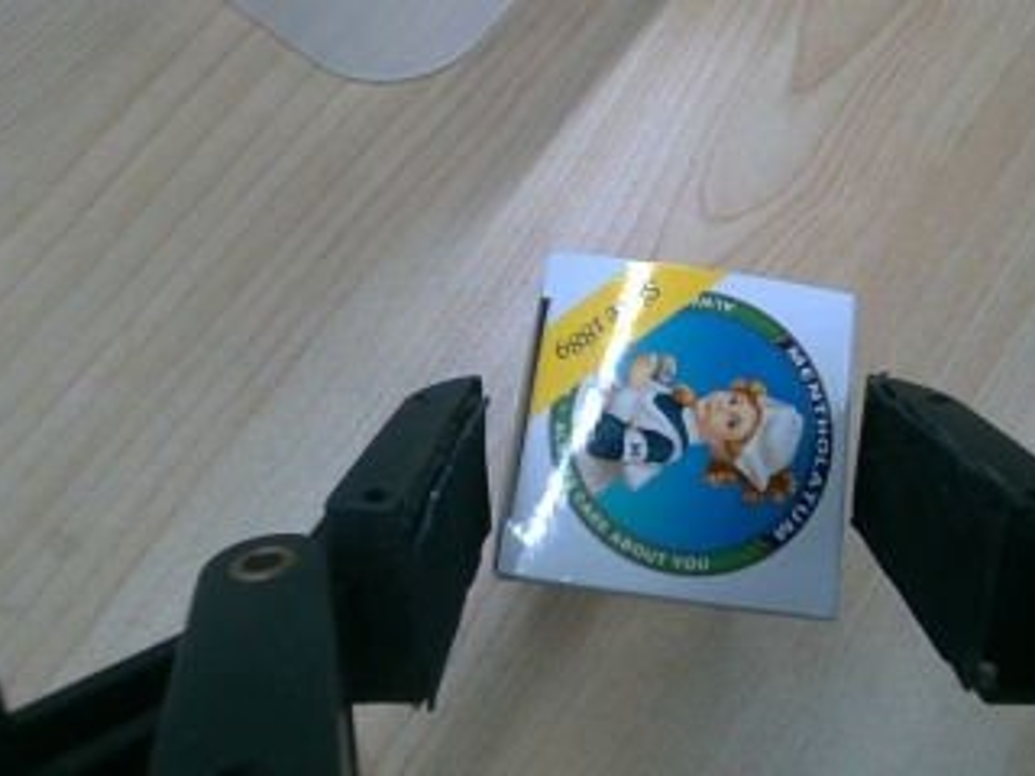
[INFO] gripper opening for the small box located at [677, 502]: 3.9cm.
